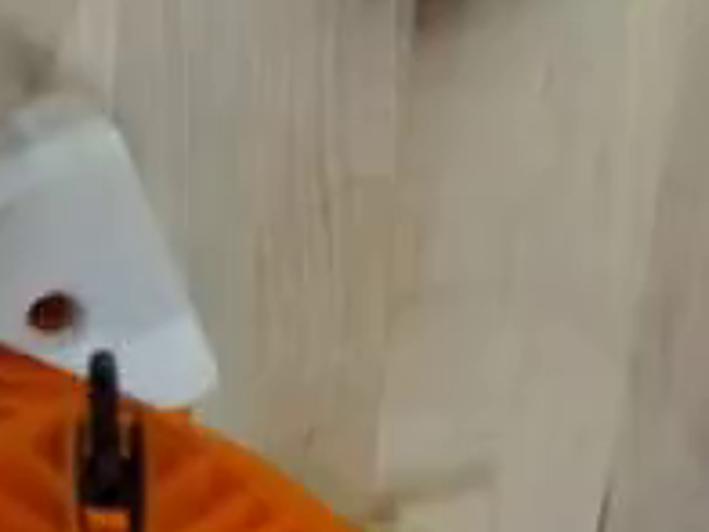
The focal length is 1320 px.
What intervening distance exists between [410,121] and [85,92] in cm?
10.3

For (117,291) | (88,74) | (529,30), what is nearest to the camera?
(117,291)

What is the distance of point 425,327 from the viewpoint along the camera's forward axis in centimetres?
45.2

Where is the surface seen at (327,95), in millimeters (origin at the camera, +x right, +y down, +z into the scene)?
(-9, -51, 415)

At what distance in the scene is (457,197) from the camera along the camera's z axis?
442 mm

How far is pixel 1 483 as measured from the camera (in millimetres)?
169

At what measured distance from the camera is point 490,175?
44.3 cm

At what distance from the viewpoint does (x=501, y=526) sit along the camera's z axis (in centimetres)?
48.8

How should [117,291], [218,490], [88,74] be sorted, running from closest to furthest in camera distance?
[218,490] → [117,291] → [88,74]

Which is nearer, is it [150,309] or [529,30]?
[150,309]

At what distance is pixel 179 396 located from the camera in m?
0.233

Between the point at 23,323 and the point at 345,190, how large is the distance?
0.218 meters

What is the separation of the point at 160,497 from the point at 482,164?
0.284 m

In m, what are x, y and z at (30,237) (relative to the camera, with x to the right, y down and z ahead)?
(-0.051, -0.005, 0.208)

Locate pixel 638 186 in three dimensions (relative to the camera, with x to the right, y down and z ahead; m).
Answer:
(0.090, -0.025, 0.465)

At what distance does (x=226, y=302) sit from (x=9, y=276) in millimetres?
213

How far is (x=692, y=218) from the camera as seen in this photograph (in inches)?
18.75

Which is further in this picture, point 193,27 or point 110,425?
point 193,27

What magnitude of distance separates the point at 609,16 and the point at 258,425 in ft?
0.550

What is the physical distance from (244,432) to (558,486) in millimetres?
122

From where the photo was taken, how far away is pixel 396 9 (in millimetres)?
415

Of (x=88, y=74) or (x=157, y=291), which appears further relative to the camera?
(x=88, y=74)

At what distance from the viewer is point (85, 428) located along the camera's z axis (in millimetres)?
180
